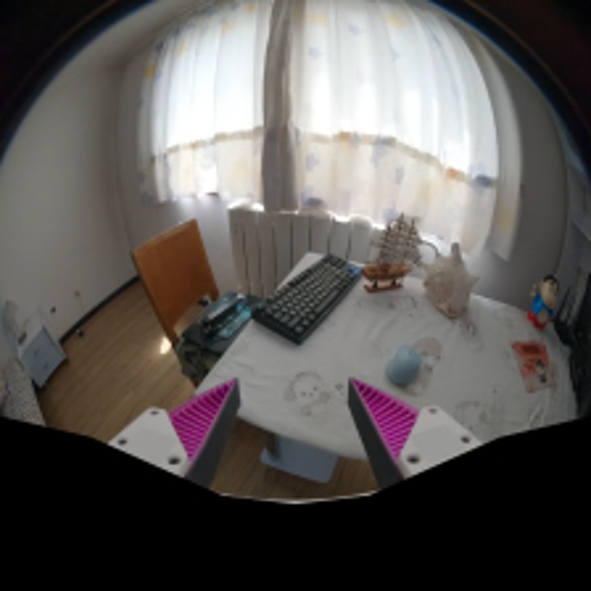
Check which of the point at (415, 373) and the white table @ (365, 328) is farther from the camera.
The white table @ (365, 328), it's more distant.
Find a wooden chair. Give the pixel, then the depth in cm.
(178, 273), 81 centimetres
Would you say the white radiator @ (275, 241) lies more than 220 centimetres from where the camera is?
no
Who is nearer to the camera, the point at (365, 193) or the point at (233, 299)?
The nearer one is the point at (365, 193).
